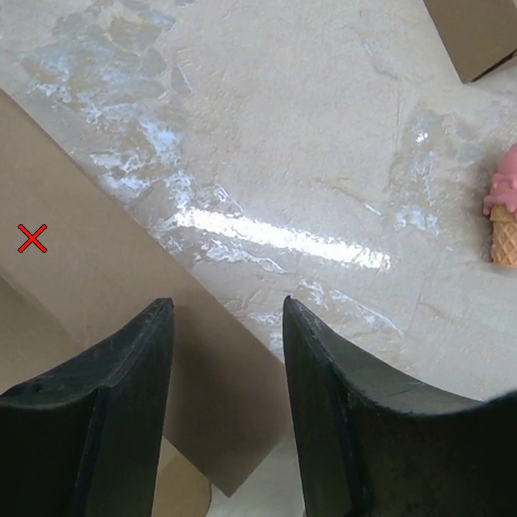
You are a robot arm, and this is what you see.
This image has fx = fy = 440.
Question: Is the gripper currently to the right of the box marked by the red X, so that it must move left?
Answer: yes

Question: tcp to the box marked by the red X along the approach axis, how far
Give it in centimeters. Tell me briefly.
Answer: About 2.1 cm, forward only.

